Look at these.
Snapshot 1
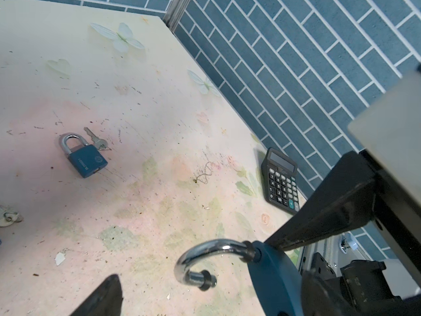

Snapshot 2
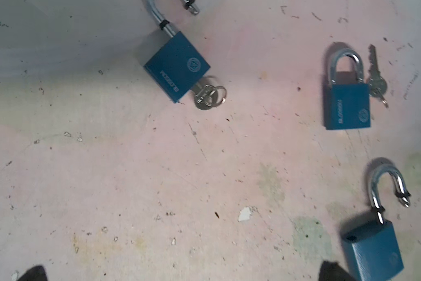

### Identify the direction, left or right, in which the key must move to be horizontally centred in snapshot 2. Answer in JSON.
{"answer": "left"}

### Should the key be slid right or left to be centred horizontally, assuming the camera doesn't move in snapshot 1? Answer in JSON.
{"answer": "right"}

